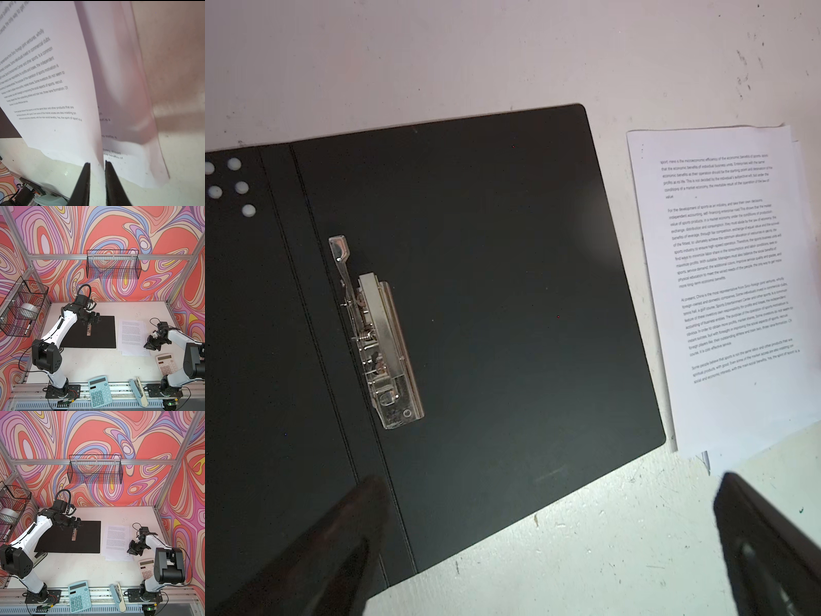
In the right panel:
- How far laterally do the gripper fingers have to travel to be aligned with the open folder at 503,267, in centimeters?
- 3.2 cm to the left
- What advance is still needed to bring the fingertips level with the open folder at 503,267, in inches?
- 8.2 in
